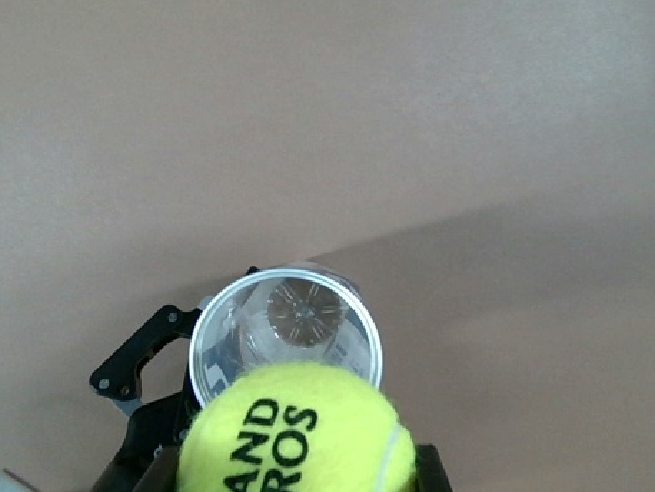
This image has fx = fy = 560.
Input: What's the spatial distance between the point at (x=394, y=399) and the point at (x=402, y=196)?
A: 0.079 m
B: 0.160 m
Output: B: 0.160 m
Input: How far away does the point at (x=365, y=491) sit from the point where this was shot?
A: 0.057 m
B: 0.118 m
Output: B: 0.118 m
Input: Tell me the distance from the viewpoint to the point at (x=146, y=435).
A: 0.300 m
B: 0.196 m
Output: A: 0.300 m
Input: What's the distance to the point at (x=511, y=160) from the camera position?
A: 0.646 m
B: 0.406 m
Output: B: 0.406 m
Input: what depth is the point at (x=402, y=196) at
A: 0.412 m
B: 0.241 m
C: 1.205 m
D: 0.705 m
Output: A: 0.412 m
Input: Checking: how far is the point at (x=394, y=399) from my camera right now?
A: 0.651 m
B: 0.435 m
Output: B: 0.435 m
Input: camera to the point at (x=203, y=180) distance pls
A: 0.415 m
B: 0.868 m
Output: A: 0.415 m
